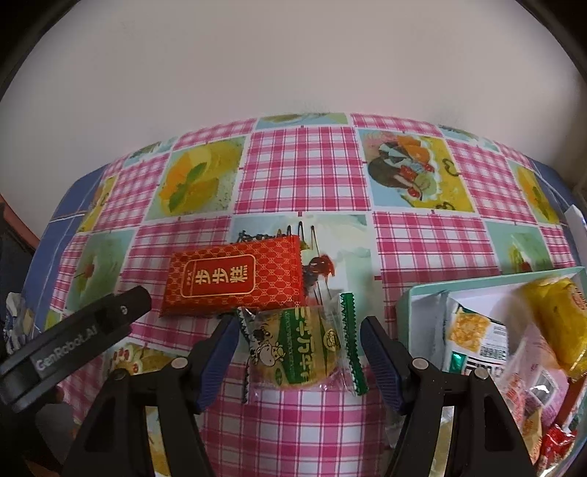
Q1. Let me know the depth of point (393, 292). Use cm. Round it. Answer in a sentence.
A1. The camera is 15 centimeters from point (393, 292).

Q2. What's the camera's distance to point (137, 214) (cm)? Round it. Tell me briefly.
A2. Estimated at 22 centimeters.

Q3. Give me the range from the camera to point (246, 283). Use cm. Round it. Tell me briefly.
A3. 15 centimeters, roughly.

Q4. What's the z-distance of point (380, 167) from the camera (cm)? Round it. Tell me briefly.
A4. 20 centimeters or so.

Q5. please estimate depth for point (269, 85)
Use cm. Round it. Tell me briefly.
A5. Around 23 centimeters.

